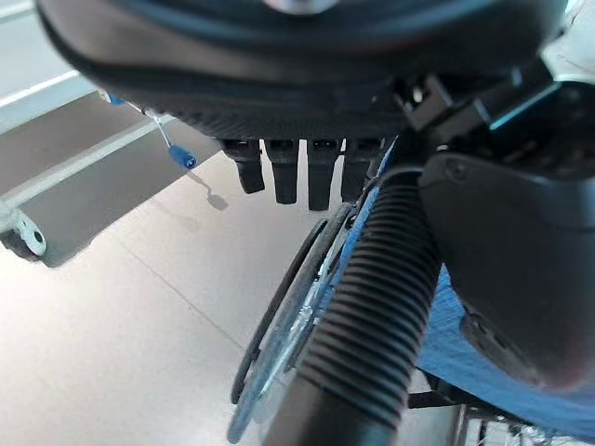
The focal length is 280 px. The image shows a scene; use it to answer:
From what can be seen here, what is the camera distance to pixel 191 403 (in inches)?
24.04

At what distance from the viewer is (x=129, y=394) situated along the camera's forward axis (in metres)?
0.602

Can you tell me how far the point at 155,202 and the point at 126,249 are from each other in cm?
16.4

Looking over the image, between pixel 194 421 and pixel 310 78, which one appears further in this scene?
pixel 194 421

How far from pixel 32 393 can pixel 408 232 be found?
34.01 inches

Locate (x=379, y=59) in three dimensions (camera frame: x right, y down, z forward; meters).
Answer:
(0.012, -0.030, 0.049)

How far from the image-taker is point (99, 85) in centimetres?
5.5

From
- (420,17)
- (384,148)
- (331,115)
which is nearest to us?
(420,17)

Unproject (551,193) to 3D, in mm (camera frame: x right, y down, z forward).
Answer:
(36, -6, 42)

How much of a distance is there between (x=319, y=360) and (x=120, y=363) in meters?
0.764

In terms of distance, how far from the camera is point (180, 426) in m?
0.588

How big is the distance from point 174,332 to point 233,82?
74.6cm

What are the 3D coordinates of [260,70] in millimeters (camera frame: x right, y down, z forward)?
(-9, -29, 51)

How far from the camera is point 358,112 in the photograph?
0.063 meters

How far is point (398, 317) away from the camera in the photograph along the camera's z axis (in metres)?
0.054

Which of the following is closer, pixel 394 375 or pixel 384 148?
pixel 394 375

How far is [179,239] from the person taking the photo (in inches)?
31.26

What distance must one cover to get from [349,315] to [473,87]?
0.047 m

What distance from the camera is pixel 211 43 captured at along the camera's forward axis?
4.6 centimetres

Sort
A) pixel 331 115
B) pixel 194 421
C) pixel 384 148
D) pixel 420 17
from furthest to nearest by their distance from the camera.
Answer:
pixel 194 421 > pixel 384 148 > pixel 331 115 > pixel 420 17

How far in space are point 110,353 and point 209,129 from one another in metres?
0.763

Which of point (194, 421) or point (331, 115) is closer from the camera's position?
point (331, 115)

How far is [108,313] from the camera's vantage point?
67.1 centimetres
